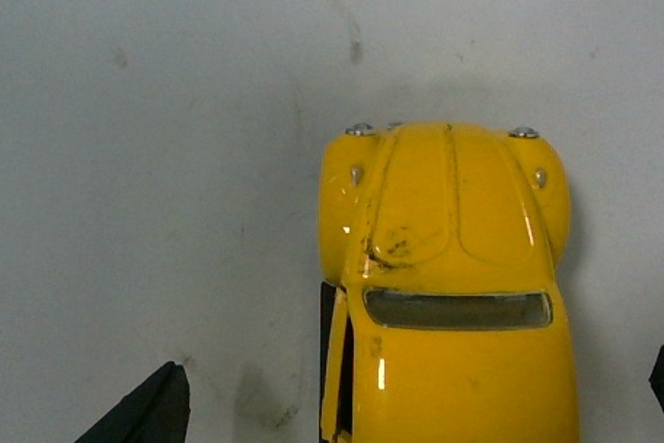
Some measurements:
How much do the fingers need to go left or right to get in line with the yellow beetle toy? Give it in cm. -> 0.8 centimeters to the right
